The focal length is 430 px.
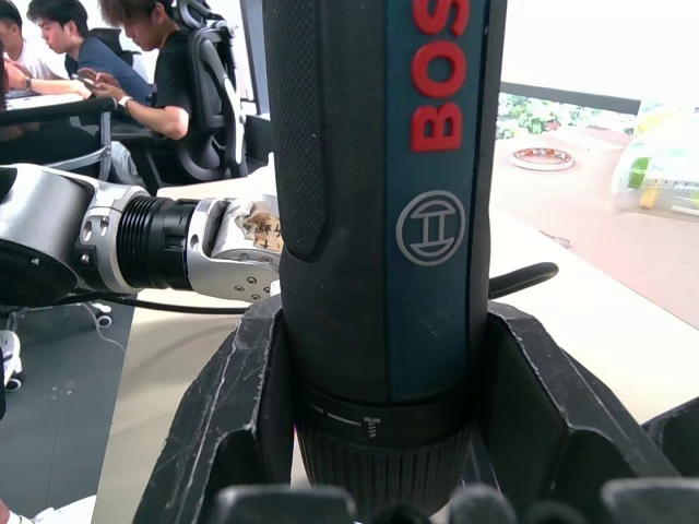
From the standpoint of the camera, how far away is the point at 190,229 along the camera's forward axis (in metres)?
0.234

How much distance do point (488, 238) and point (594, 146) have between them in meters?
0.735

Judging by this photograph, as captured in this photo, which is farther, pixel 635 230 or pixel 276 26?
pixel 635 230

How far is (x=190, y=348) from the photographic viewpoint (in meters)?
0.299

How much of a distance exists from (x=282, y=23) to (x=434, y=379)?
5.9 centimetres

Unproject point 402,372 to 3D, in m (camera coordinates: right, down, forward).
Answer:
(0.008, 0.018, 0.070)

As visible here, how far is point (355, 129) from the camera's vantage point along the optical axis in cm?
5.8

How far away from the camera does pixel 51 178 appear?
0.241m

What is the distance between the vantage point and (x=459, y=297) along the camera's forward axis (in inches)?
2.68

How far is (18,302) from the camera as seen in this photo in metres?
0.240

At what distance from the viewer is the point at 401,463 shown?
77 millimetres

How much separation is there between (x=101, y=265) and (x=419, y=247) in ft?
0.740

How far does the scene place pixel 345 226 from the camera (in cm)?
6.2

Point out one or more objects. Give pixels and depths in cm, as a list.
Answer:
- thick black electric screwdriver (377, 207): 6.1 cm

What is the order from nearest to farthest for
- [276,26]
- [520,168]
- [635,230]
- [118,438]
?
[276,26] → [118,438] → [635,230] → [520,168]

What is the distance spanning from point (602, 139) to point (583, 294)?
1.706 feet

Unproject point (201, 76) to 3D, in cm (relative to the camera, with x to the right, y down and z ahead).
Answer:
(-47.5, -58.0, 137.1)

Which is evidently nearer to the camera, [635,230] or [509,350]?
[509,350]
